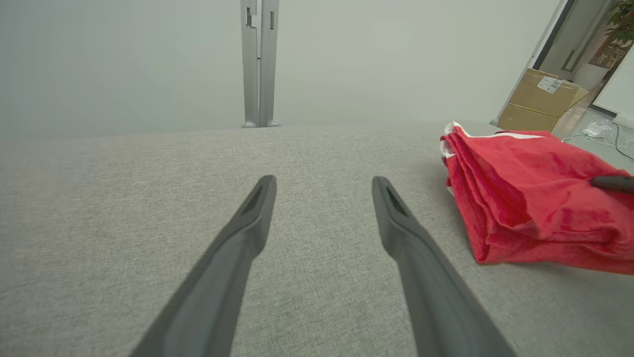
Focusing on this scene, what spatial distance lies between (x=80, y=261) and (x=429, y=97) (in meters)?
0.91

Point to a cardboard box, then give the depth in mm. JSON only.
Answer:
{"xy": [540, 99], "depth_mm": 1009}

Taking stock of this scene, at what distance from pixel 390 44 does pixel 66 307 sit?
0.76m

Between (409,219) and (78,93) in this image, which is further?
(78,93)

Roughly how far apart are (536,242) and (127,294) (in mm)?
307

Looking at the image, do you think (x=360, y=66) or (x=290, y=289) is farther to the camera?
(x=360, y=66)

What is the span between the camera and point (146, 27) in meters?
0.46

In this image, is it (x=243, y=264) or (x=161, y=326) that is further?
(x=243, y=264)

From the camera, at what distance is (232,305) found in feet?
0.21

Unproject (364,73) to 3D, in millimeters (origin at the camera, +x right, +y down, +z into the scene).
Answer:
(136, -276, 685)

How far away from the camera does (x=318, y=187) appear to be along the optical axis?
0.25 m

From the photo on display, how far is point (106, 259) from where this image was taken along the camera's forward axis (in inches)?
6.16

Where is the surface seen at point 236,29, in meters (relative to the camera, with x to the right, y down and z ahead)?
(-0.175, -0.306, 0.517)

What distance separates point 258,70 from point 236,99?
90 millimetres

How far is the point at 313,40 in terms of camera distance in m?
0.59

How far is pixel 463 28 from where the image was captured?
70.7cm

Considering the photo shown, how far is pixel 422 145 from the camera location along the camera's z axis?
37.5 centimetres

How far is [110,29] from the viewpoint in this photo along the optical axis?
1.441 feet
